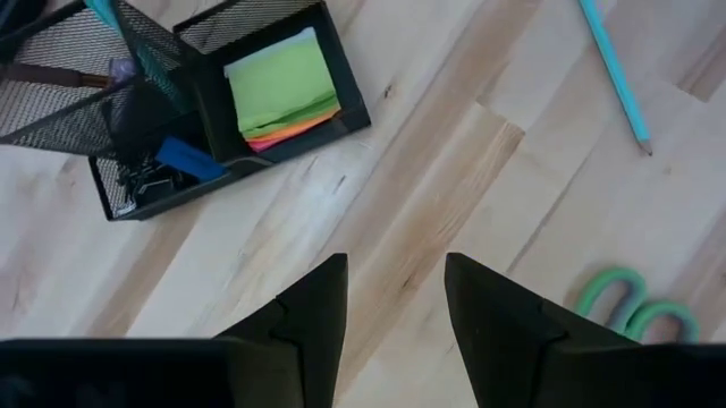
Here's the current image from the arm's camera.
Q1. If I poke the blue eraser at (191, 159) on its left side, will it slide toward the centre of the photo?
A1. yes

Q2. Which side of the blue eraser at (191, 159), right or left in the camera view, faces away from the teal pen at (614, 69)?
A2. left

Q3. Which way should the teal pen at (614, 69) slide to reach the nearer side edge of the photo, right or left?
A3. right

